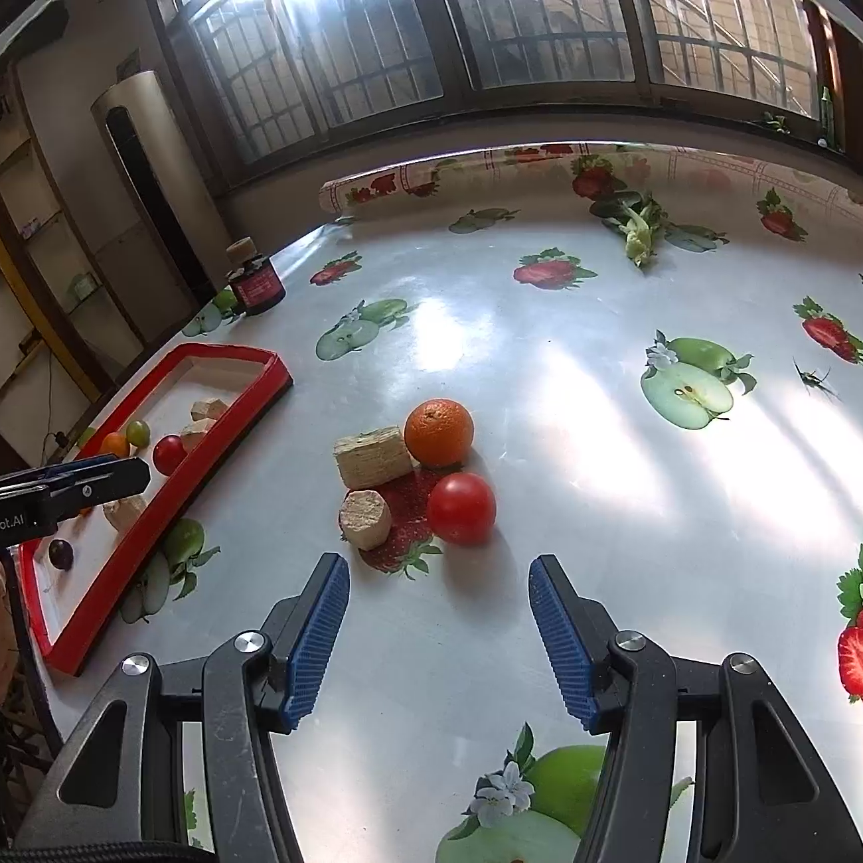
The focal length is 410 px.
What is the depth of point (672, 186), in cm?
38.4
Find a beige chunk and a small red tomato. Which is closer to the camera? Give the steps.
Beige chunk: at (372, 459), depth ≈ 20.7 cm
Small red tomato: at (460, 508), depth ≈ 17.3 cm
Compare the depths: 17.3 < 20.7
Closer: small red tomato
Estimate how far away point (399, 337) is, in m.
0.314
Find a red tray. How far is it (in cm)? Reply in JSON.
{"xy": [250, 405], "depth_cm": 27.7}
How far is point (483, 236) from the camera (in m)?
0.422
